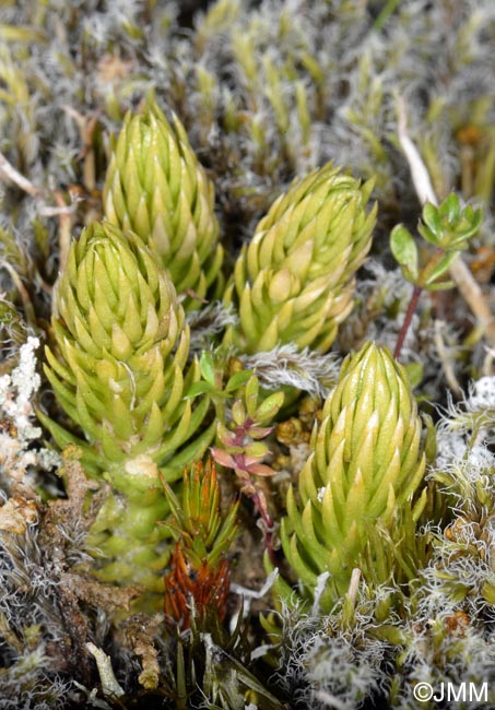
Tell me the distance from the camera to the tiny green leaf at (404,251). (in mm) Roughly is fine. Estimated at 122 mm.
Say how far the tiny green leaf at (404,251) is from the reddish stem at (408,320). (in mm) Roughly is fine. Just about 8 mm.
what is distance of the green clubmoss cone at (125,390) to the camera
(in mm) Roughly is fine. Close to 107 mm.
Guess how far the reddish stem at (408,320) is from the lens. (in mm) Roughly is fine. Roughly 121 mm from the viewpoint.
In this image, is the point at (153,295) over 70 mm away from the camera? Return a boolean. True
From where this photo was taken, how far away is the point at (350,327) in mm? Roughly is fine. The camera is 129 mm from the point at (350,327).
